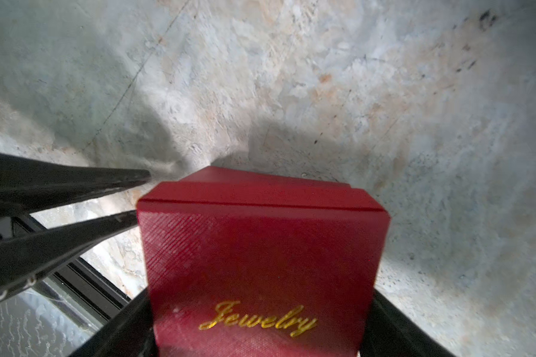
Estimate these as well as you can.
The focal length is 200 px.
Question: How far am I from the red box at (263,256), measured at the fingertips?
Answer: 1.3 in in a straight line.

